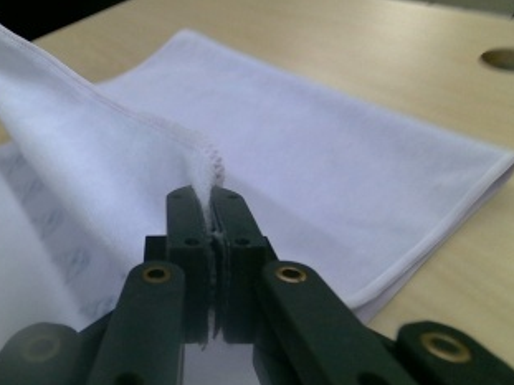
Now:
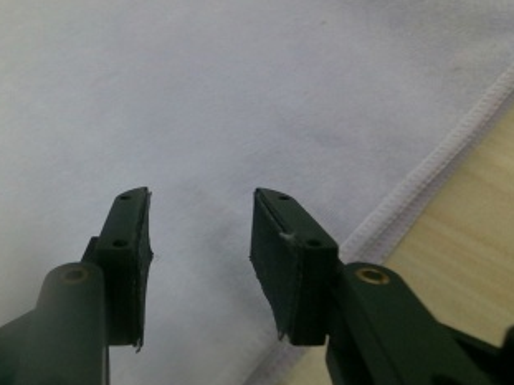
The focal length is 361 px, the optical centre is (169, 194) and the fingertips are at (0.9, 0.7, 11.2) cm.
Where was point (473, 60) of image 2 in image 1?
[448, 182]
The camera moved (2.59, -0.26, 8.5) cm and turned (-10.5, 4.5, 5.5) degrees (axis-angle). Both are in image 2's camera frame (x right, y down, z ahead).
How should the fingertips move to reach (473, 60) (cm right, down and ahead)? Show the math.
Match in image 1: (448, 182)
Lens distortion: small
With the camera's turn undone = (448, 182) rotated by (10.5, -4.5, -5.5) degrees = (407, 92)
Disparity in x = 407 − 473 = -66 px
Pixels from centre = 407 − 169 = 238 px
Depth = (focal length × move right − pixels from centre × move ahead) / disparity = (361 × 2.59 − 238 × 8.5) / (-66) = (934.99 − 2023) / (-66) = -1088.01 / (-66) = 16.5 cm
Right of the camera ≈ 14.1 cm
Down from the camera ≈ -6.2 cm
From the fingertips = (right, down, depth) − fingertips = (14.1, -6.2, 16.5) − (0.9, 0.7, 11.2) = (13.2, -6.9, 5.3) cm
Between the fingers? no
